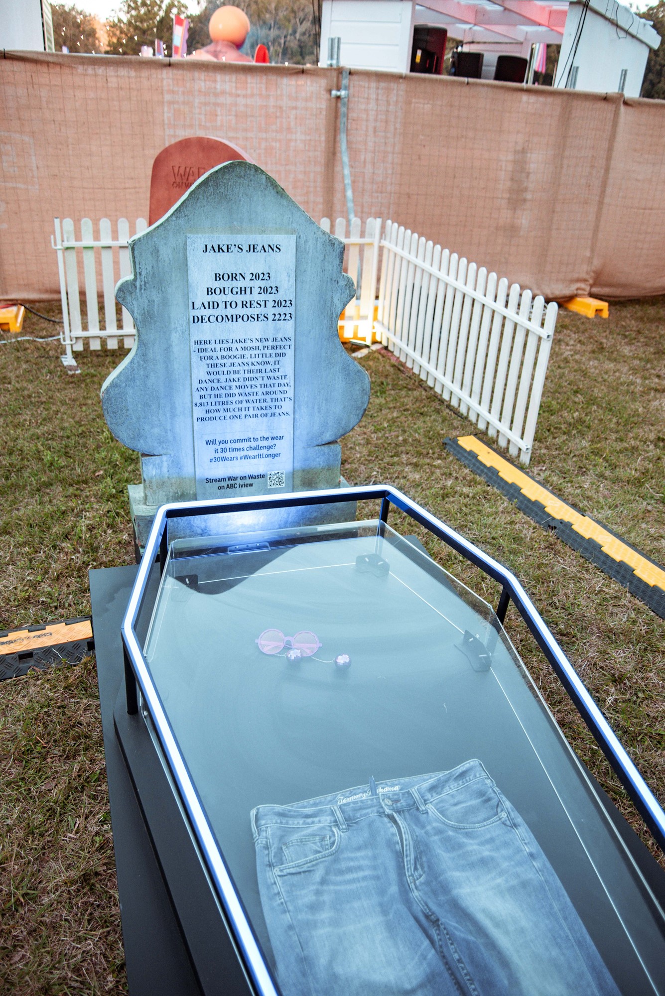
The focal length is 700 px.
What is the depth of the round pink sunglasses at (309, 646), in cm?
243.1
